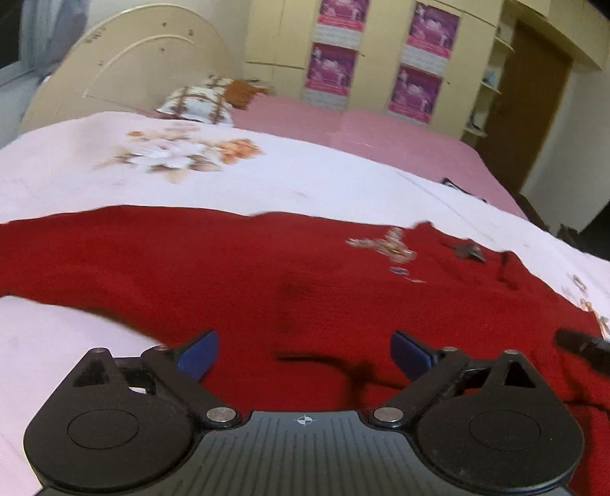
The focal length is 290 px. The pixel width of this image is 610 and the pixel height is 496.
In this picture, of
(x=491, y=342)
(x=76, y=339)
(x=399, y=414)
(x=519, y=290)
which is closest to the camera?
(x=399, y=414)

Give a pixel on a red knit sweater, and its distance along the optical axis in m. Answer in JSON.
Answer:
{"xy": [267, 275], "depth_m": 0.211}

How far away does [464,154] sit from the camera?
1420 millimetres

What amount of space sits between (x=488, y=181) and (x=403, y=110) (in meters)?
1.267

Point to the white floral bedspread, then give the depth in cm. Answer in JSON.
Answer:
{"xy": [190, 172], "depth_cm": 31.7}

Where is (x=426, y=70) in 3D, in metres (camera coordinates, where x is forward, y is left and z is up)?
(1.774, -1.006, 1.584)

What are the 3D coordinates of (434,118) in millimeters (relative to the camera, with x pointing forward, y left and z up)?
(2044, -1128, 1255)

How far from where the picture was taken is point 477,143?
7.840 feet

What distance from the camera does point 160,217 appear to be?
0.781 ft

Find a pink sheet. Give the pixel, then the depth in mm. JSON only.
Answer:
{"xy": [362, 130], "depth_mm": 1300}

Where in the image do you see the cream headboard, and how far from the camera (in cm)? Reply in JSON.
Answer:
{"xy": [126, 73], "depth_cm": 88.5}

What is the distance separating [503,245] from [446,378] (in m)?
0.341

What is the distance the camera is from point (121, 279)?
0.178 meters

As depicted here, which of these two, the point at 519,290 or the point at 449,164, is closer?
the point at 519,290

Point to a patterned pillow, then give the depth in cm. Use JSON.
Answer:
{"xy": [198, 103], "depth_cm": 108.5}

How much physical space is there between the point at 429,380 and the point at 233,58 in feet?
8.222

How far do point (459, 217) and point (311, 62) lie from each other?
2288 millimetres

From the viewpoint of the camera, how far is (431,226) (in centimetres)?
29.1

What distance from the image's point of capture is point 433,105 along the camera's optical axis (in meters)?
1.965

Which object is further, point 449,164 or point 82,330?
point 449,164

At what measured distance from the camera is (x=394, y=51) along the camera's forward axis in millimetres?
1735

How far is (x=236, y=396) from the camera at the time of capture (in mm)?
142
